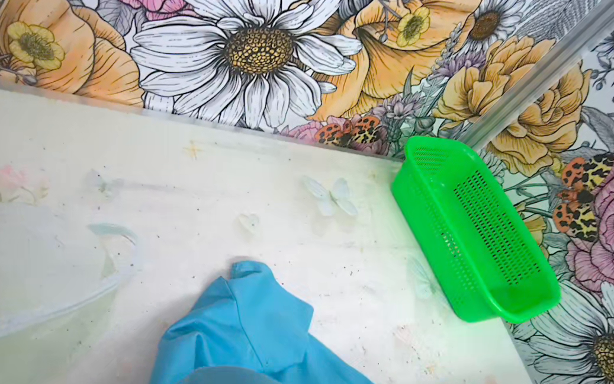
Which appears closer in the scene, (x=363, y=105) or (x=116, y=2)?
(x=116, y=2)

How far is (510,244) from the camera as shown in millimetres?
828

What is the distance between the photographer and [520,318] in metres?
0.634

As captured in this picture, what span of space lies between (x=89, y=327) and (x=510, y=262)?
777 millimetres

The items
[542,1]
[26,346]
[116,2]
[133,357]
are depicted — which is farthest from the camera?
[542,1]

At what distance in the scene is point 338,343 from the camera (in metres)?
0.546

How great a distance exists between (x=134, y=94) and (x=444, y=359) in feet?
2.052

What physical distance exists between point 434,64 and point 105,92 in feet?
1.815

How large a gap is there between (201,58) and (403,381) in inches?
21.07

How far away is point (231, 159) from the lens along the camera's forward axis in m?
0.654

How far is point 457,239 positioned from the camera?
0.671 meters

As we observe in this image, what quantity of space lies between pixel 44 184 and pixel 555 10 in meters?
0.843

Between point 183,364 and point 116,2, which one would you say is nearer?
point 183,364

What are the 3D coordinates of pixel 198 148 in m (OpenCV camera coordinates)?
(-0.165, -0.058, 0.629)

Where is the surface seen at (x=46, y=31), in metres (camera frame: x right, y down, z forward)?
(-0.320, -0.181, 0.527)

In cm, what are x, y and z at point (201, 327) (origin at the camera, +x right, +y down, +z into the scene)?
(-11.8, 14.3, 43.7)

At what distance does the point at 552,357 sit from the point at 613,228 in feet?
0.859

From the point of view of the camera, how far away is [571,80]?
802 millimetres

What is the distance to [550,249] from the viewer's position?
0.792 metres

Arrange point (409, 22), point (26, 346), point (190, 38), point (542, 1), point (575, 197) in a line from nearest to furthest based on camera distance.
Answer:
point (26, 346) → point (190, 38) → point (409, 22) → point (542, 1) → point (575, 197)

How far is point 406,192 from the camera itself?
0.787 meters

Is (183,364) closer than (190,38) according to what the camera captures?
Yes

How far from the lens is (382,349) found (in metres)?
0.578
